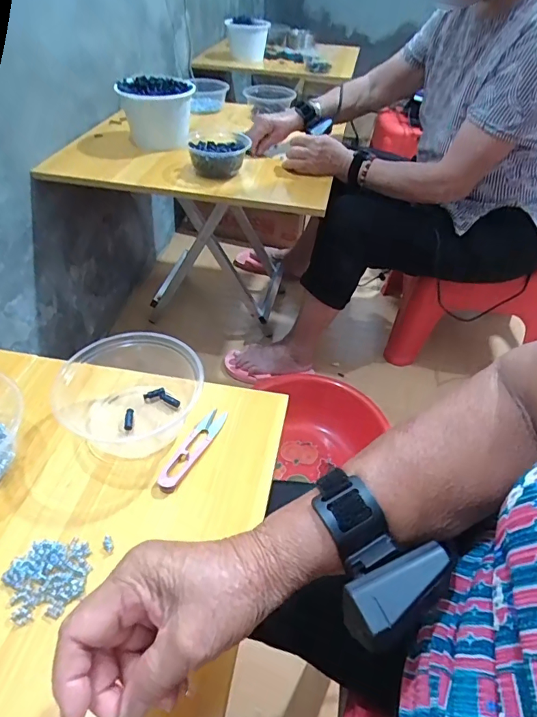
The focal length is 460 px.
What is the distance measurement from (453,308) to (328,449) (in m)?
0.461

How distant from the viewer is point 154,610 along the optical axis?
255 mm

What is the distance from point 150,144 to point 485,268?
0.779 meters

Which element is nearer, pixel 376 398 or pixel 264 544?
pixel 264 544

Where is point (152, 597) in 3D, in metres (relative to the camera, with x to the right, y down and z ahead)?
(-0.064, 0.131, 0.255)

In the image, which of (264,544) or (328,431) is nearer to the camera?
(264,544)

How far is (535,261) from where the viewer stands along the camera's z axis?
39.43 inches

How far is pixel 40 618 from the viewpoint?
0.342 meters

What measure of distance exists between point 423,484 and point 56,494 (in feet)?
1.034

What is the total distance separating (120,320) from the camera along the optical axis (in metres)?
1.322

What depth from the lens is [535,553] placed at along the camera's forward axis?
0.205 meters

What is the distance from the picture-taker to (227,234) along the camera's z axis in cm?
157.9

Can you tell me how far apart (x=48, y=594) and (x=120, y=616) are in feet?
0.450

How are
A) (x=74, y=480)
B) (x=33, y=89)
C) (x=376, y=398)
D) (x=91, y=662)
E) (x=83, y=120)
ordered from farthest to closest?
(x=376, y=398), (x=83, y=120), (x=33, y=89), (x=74, y=480), (x=91, y=662)

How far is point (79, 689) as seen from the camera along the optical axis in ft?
0.800

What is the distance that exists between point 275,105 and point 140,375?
3.037 ft

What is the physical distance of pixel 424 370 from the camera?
1.258 meters

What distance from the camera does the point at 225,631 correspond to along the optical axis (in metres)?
0.251

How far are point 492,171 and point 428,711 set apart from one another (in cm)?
90.4

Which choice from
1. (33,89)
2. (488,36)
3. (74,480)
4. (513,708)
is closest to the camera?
(513,708)

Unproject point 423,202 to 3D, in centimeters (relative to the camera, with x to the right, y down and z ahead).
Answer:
(32.0, -32.1, 94.5)

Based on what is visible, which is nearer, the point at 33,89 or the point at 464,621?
the point at 464,621

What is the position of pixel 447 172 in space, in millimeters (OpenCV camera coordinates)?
(336, -349, 856)
